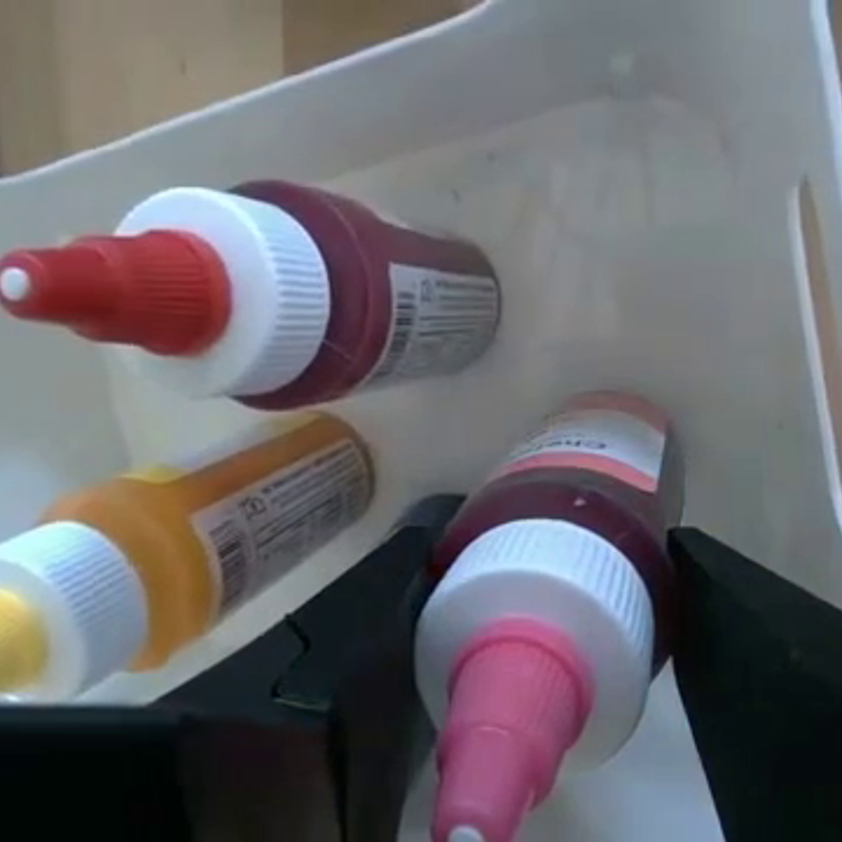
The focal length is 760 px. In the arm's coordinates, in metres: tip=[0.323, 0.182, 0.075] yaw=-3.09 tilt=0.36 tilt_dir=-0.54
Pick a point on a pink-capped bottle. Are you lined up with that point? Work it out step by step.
Pink-capped bottle: pixel (553, 611)
Spot straight below the gripper: (544, 560)
Offset right in the picture ≈ 0.007 m
Offset up in the picture ≈ 0.005 m, ignoring height (the point only appears below the landing spot because of the viewpoint)
Picture right, in the arm's axes = (cos(yaw), sin(yaw)) = (cos(-3.09), sin(-3.09)) = (-0.999, -0.052)
Picture up, in the arm's axes = (-sin(yaw), cos(yaw)) = (0.052, -0.999)
Move = offset right · picture right + offset up · picture up = 0.007 · (-0.999, -0.052) + 0.005 · (0.052, -0.999) = (-0.007, -0.005) m
New position = tip + move = (0.323, 0.182) + (-0.007, -0.005) = (0.316, 0.177) m
Length of the move = √((-0.007)² + (-0.005)²) = 0.009 m
Lined up (within 0.02 m)? 0.009 < 0.02, so yes
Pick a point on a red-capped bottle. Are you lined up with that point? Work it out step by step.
Red-capped bottle: pixel (281, 286)
Spot straight below the gripper: (544, 560)
Offset right in the picture ≈ -0.030 m
Offset up in the picture ≈ 0.039 m
Picture right, in the arm's axes = (cos(yaw), sin(yaw)) = (cos(-3.09), sin(-3.09)) = (-0.999, -0.052)
Picture up, in the arm's axes = (-sin(yaw), cos(yaw)) = (0.052, -0.999)
Move = offset right · picture right + offset up · picture up = -0.030 · (-0.999, -0.052) + 0.039 · (0.052, -0.999) = (0.032, -0.037) m
New position = tip + move = (0.323, 0.182) + (0.032, -0.037) = (0.355, 0.145) m
Length of the move = √(0.032² + (-0.037)²) = 0.049 m
Lined up (within 0.02 m)? 0.049 ≥ 0.02, so no
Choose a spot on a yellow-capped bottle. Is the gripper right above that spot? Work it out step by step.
Yellow-capped bottle: pixel (120, 574)
Spot straight below the gripper: (544, 560)
Offset right in the picture ≈ -0.067 m
Offset up in the picture ≈ -0.006 m
Picture right, in the arm's axes = (cos(yaw), sin(yaw)) = (cos(-3.09), sin(-3.09)) = (-0.999, -0.052)
Picture up, in the arm's axes = (-sin(yaw), cos(yaw)) = (0.052, -0.999)
Move = offset right · picture right + offset up · picture up = -0.067 · (-0.999, -0.052) + (-0.006) · (0.052, -0.999) = (0.067, 0.009) m
New position = tip + move = (0.323, 0.182) + (0.067, 0.009) = (0.390, 0.191) m
Length of the move = √(0.067² + 0.009²) = 0.068 m
Lined up (within 0.02 m)? 0.068 ≥ 0.02, so no
